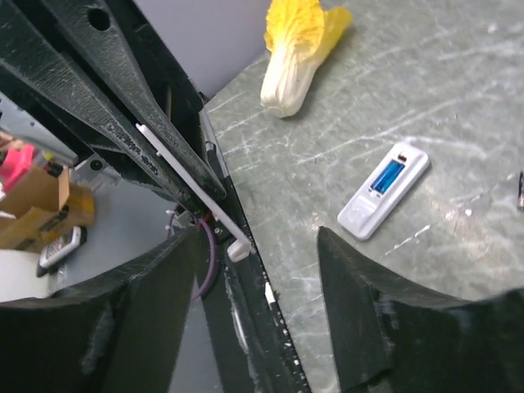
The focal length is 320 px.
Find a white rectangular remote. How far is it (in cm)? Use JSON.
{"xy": [404, 164], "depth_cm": 39.1}
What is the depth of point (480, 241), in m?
0.33
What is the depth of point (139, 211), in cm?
70.2
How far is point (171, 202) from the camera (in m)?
0.65
